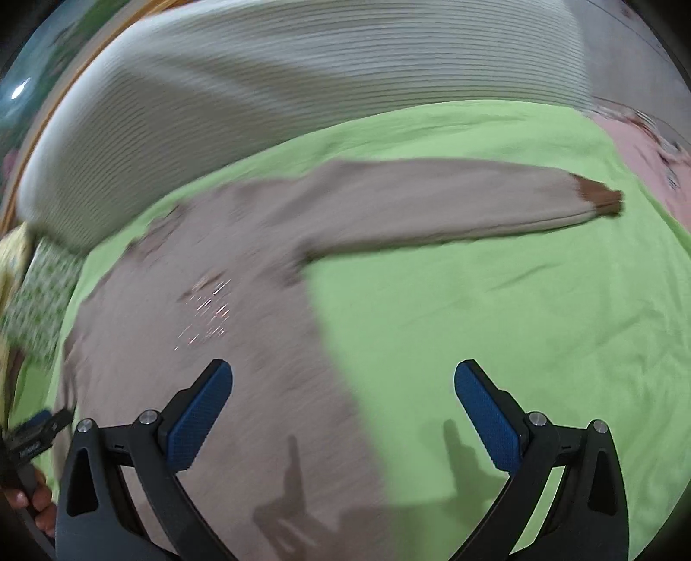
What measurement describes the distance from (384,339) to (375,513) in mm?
127

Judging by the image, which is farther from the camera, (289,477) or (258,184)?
(258,184)

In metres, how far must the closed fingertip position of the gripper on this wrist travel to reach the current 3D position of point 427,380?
0.07

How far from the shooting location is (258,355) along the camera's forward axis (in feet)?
0.71

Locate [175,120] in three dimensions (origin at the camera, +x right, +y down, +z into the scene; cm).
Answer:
(-24.3, -24.3, 27.3)

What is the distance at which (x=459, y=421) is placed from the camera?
144mm

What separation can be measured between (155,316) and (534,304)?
0.39m

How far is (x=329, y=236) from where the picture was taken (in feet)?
0.80

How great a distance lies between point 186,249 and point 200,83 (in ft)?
0.78

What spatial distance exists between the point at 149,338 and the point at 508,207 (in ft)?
1.35

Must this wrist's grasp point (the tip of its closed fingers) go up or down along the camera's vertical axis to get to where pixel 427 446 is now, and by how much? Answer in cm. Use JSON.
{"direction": "down", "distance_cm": 6.5}

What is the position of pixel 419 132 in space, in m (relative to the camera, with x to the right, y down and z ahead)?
(0.101, -0.204, 0.299)

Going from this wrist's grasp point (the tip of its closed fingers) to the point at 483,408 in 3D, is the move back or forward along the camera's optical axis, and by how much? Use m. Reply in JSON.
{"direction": "back", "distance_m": 0.049}

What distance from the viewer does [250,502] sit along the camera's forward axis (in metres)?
0.14

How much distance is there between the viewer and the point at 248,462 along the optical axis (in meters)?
0.17

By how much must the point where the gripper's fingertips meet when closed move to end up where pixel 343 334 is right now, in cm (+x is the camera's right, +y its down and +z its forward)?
(-0.1, 0.0, 7.4)

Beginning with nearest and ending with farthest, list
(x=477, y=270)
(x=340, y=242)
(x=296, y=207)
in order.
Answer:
(x=477, y=270) < (x=340, y=242) < (x=296, y=207)

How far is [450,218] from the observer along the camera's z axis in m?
0.22

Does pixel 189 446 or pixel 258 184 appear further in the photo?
pixel 258 184

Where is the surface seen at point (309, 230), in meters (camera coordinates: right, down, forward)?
(-0.033, -0.056, 0.258)

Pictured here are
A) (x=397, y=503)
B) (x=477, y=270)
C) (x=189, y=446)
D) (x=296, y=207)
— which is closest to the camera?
(x=189, y=446)

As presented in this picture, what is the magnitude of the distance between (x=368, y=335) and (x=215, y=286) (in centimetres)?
17.7

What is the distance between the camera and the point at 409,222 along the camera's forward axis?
22.8cm

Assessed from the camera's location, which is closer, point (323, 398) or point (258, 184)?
point (323, 398)

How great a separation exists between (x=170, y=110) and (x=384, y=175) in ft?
1.06

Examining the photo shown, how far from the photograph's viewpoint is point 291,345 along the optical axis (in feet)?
0.69

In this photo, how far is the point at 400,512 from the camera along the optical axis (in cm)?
12.1
